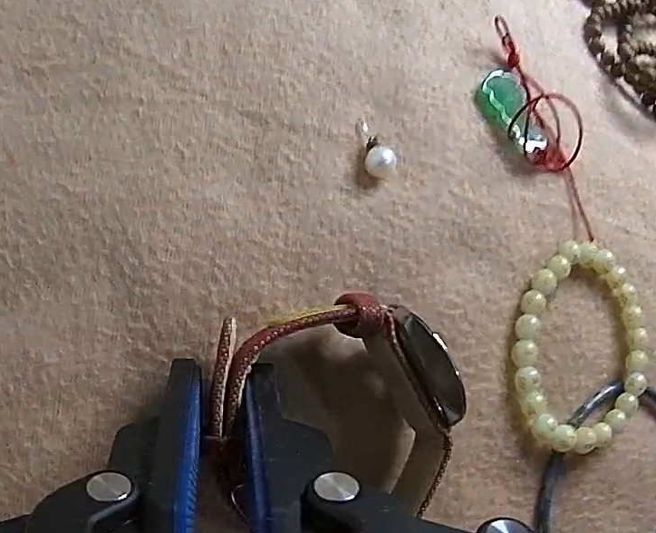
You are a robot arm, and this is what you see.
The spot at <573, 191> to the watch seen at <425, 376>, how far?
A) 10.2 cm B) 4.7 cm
A)

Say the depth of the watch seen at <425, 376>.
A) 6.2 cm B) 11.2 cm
B)

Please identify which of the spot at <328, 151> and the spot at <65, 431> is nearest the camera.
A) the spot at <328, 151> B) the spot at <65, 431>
B)

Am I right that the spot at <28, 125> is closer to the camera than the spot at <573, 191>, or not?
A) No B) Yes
B)

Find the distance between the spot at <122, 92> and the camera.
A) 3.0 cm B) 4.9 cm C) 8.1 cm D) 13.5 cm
D)

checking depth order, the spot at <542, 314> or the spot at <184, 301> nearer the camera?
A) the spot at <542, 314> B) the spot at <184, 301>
B)

